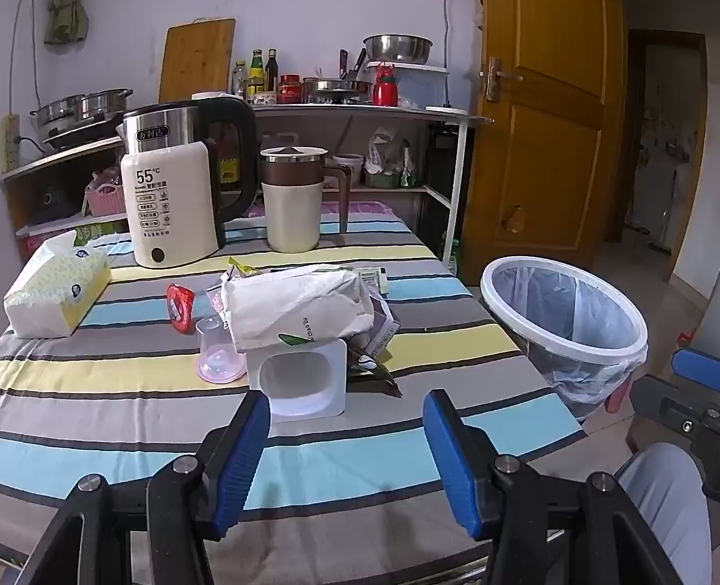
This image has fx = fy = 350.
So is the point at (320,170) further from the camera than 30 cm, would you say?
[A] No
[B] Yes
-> [B] Yes
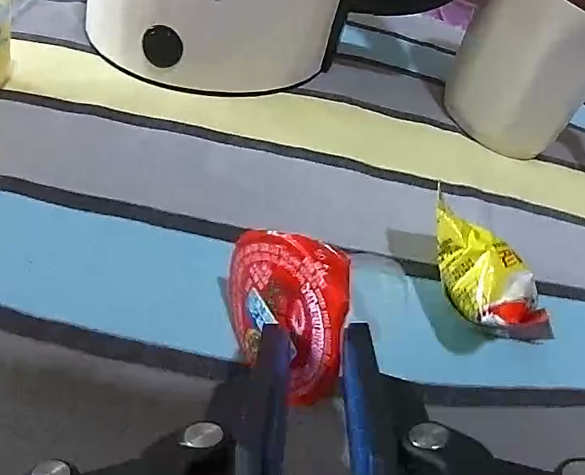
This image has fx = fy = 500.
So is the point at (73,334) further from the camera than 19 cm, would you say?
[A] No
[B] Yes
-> [A] No
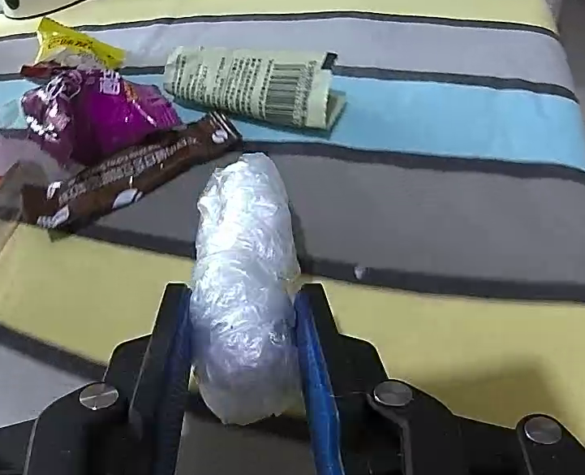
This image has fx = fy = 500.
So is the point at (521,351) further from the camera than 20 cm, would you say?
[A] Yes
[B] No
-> [B] No
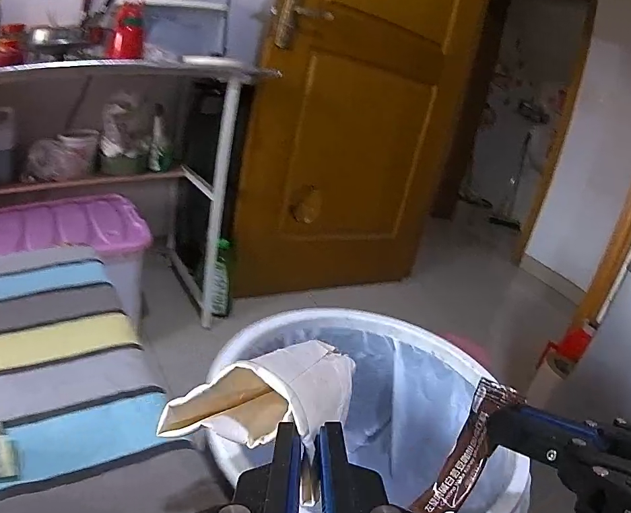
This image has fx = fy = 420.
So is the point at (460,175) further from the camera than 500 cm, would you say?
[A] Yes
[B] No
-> [B] No
